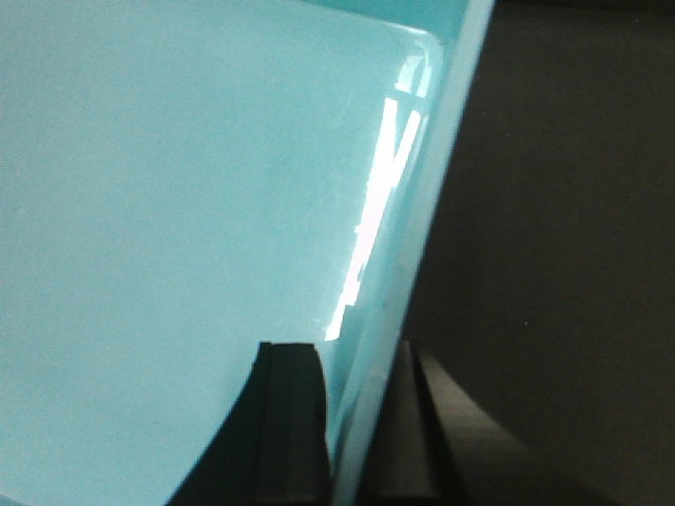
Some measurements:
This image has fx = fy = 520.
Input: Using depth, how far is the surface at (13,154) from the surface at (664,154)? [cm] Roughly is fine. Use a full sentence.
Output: The direct distance between the surface at (13,154) and the surface at (664,154) works out to 60 centimeters.
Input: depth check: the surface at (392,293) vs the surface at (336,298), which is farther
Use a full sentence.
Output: Between the surface at (392,293) and the surface at (336,298), the more distant from the lens is the surface at (336,298).
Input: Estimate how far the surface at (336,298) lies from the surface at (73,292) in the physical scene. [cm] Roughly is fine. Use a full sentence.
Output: The surface at (73,292) and the surface at (336,298) are 10 centimeters apart.
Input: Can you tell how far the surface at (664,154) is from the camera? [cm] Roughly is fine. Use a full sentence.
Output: Seen from the camera, the surface at (664,154) lies at a depth of 56 centimeters.
